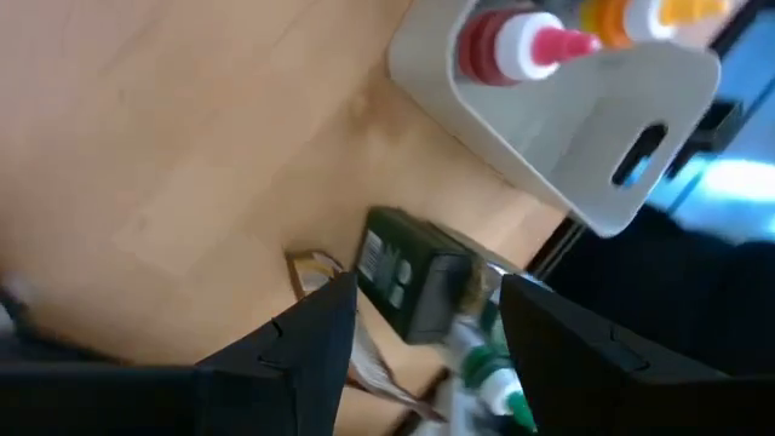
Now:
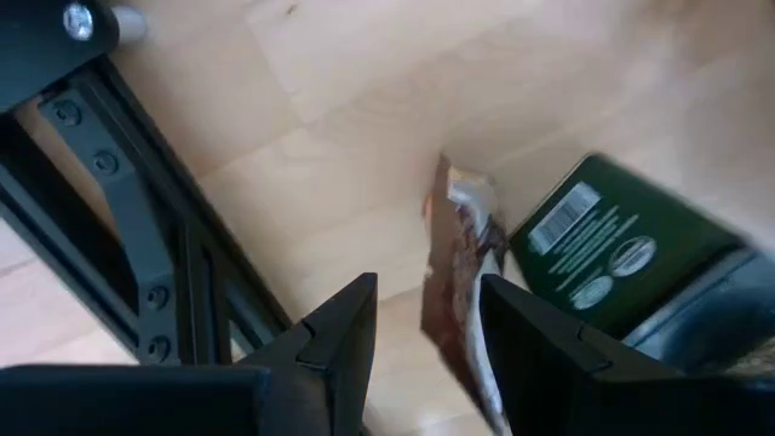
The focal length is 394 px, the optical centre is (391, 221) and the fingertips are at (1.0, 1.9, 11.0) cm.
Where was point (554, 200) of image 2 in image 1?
[361, 244]
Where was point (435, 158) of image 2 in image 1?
[283, 256]
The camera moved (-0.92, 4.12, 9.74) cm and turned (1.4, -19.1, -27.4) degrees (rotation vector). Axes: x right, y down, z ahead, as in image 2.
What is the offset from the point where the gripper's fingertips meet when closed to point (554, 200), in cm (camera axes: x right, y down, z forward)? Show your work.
Match in image 1: (361, 244)
Lens distortion: small
Corrected for the turn = (361, 244) rotated by (-1.4, 19.1, 27.4) degrees = (480, 269)
Shift in x = 480 − 554 = -74 px
Pixels from centre = 480 − 391 = 89 px
Depth = (focal length × move right − pixels from centre × move ahead) ÷ shift = (394 × (-0.92) − 89 × 9.74) ÷ (-74) = (-362.48 − 866.86) ÷ (-74) = -1229.34 ÷ (-74) = 16.6 cm
Right of the camera = (x − centre x) × depth ÷ focal length = (554 − 391) × 16.6 ÷ 394 = 6.9 cm
Down from the camera = (y − centre y) × depth ÷ focal length = (200 − 221) × 16.6 ÷ 394 = -0.9 cm
Offset = (right, down, depth) − fingertips = (6.9, -0.9, 16.6) − (1.0, 1.9, 11.0) = (5.9, -2.8, 5.6) cm
Between the fingers? no
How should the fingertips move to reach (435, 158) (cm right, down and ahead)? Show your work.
Match in image 1: (283, 256)
Lens distortion: small
Corrected for the turn = (283, 256) rotated by (-1.4, 19.1, 27.4) degrees = (406, 243)
Shift in y = 243 − 158 = 85 px
Pixels from centre = 243 − 221 = 22 px
Depth = (focal length × move down − pixels from centre × move ahead) ÷ shift = (394 × 4.12 − 22 × 9.74) ÷ 85 = (1623.28 − 214.28) ÷ 85 = 1409 ÷ 85 = 16.6 cm
Right of the camera = (x − centre x) × depth ÷ focal length = (435 − 391) × 16.6 ÷ 394 = 1.9 cm
Down from the camera = (y − centre y) × depth ÷ focal length = (158 − 221) × 16.6 ÷ 394 = -2.7 cm
Offset = (right, down, depth) − fingertips = (1.9, -2.7, 16.6) − (1.0, 1.9, 11.0) = (0.9, -4.6, 5.6) cm
Between the fingers? no
